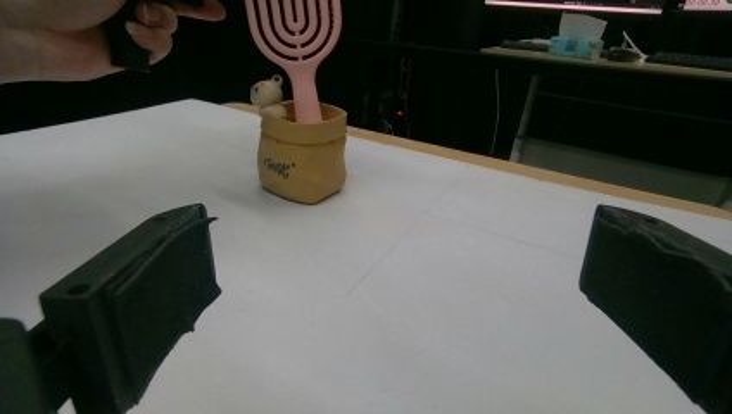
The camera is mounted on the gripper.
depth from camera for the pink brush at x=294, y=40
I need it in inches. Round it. approx. 12in
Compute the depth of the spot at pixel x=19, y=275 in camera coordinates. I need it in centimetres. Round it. approx. 24cm
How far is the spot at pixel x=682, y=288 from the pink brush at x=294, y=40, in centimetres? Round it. approx. 29cm
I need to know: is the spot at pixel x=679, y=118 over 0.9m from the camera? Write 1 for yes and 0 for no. 1
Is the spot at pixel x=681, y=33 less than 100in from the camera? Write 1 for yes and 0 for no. 1
